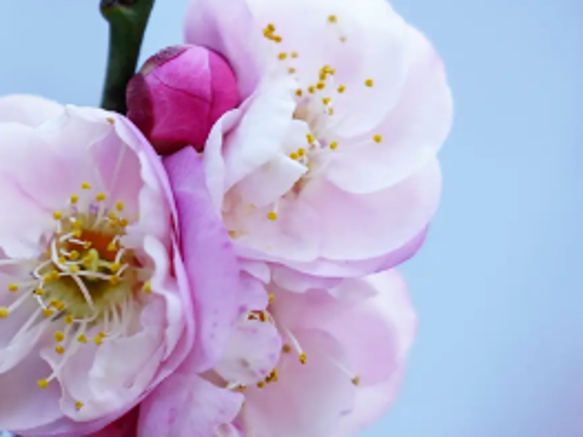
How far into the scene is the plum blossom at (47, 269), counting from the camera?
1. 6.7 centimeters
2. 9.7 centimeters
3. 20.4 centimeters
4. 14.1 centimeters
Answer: 4
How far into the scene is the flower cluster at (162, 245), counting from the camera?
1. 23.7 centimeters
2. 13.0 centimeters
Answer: 2
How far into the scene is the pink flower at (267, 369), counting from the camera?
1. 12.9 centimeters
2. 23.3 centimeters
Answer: 1
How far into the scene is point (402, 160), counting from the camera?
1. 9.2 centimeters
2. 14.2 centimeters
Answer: 2
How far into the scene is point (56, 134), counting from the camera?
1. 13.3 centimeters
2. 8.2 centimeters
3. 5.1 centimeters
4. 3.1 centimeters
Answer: 1
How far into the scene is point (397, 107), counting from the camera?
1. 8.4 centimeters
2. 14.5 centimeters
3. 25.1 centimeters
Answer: 2
